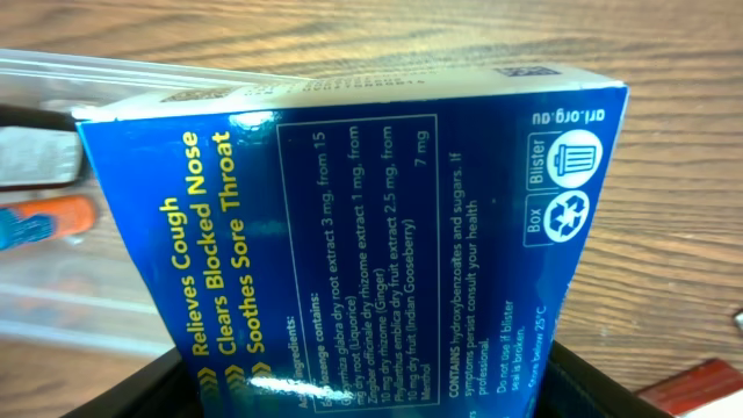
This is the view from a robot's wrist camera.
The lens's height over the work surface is 259 mm.
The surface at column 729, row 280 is 0 mm above the work surface.
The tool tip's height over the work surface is 169 mm.
